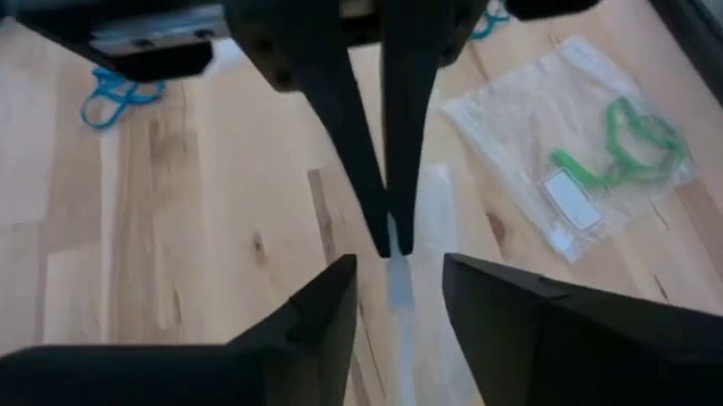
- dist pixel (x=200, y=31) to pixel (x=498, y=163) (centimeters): 25
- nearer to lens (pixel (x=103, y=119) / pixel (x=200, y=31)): pixel (x=200, y=31)
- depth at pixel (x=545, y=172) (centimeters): 30
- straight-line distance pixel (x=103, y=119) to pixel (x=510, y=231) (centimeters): 37
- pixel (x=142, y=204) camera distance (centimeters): 31
